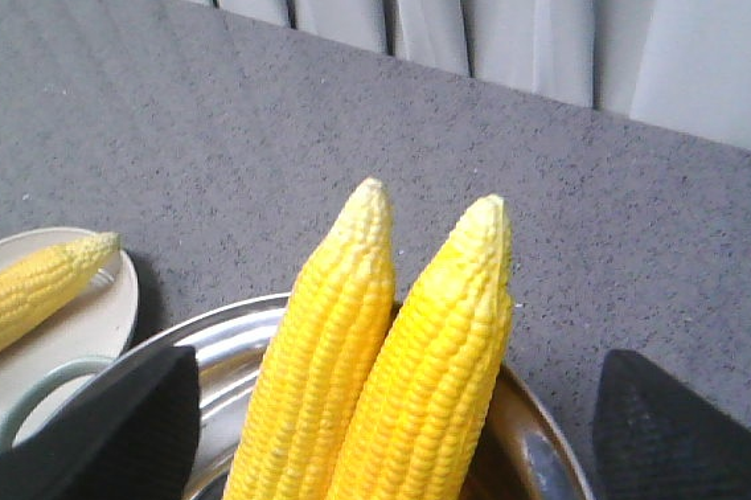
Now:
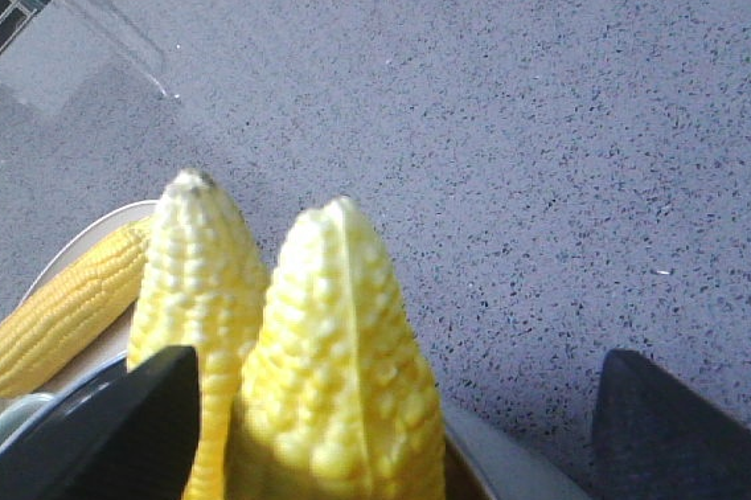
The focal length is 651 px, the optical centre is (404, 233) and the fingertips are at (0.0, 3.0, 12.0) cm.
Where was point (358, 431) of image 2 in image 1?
[494, 302]
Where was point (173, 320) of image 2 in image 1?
[355, 260]
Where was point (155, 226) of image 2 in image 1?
[353, 205]
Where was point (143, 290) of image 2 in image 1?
[330, 242]
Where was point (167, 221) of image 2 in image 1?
[365, 203]
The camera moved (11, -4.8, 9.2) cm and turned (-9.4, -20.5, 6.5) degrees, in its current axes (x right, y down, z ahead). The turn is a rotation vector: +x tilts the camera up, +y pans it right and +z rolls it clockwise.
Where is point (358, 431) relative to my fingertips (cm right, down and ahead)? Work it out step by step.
Same point in image 1: (494, 302)
Lens distortion: small
With the camera's turn undone = (494, 302) rotated by (9.4, 20.5, -6.5) degrees = (757, 169)
Parallax in x = 757 - 358 = 399 px
Pixels from centre = 757 - 404 = 353 px
Depth = (focal length × move right - pixels from centre × move ahead) / parallax = (651 × 11 - 353 × 9.2) / 399 = (7161 - 3247.6) / 399 = 3913.4 / 399 = 9.8 cm
Right of the camera = (x - centre x) × depth / focal length = (358 - 404) × 9.8 / 651 = -0.7 cm
Down from the camera = (y - centre y) × depth / focal length = (431 - 233) × 9.8 / 651 = 3.0 cm
Offset = (right, down, depth) - fingertips = (-0.7, 3.0, 9.8) - (0.0, 3.0, 12.0) = (-0.7, 0.0, -2.2) cm
Between the fingers? yes
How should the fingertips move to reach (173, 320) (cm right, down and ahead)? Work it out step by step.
Same point in image 1: (355, 260)
Lens distortion: small
With the camera's turn undone = (355, 260) rotated by (9.4, 20.5, -6.5) degrees = (591, 143)
Parallax in x = 591 - 173 = 418 px
Pixels from centre = 591 - 404 = 187 px
Depth = (focal length × move right - pixels from centre × move ahead) / parallax = (651 × 11 - 187 × 9.2) / 418 = (7161 - 1720.4) / 418 = 5440.6 / 418 = 13.0 cm
Right of the camera = (x - centre x) × depth / focal length = (173 - 404) × 13.0 / 651 = -4.6 cm
Down from the camera = (y - centre y) × depth / focal length = (320 - 233) × 13.0 / 651 = 1.7 cm
Offset = (right, down, depth) - fingertips = (-4.6, 1.7, 13.0) - (0.0, 3.0, 12.0) = (-4.6, -1.3, 1.0) cm
Between the fingers? maybe
